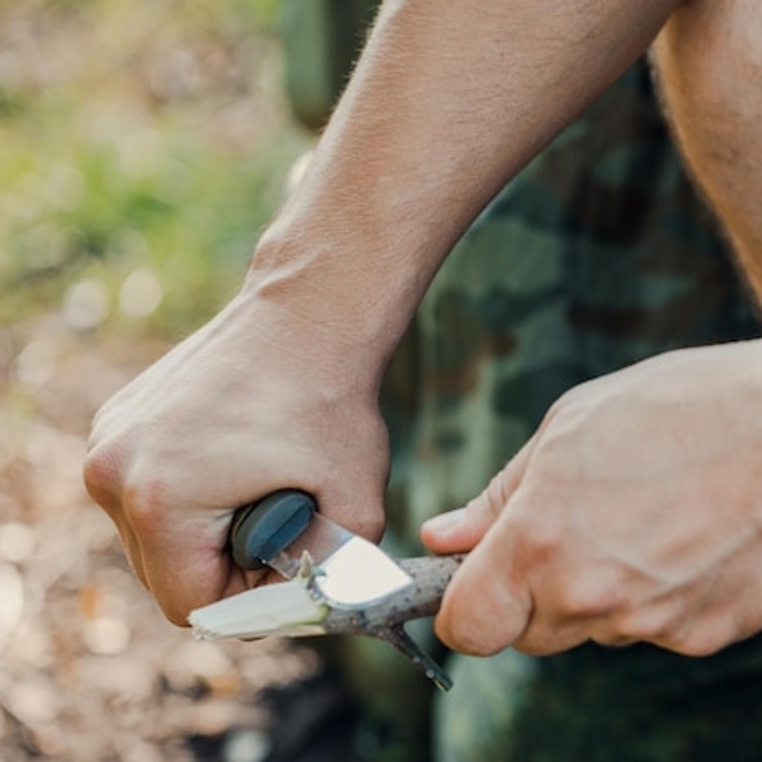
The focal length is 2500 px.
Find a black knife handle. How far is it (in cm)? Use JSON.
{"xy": [269, 527], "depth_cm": 73.0}
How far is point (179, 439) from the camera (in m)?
0.747
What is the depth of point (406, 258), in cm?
78.4
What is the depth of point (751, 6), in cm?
75.3
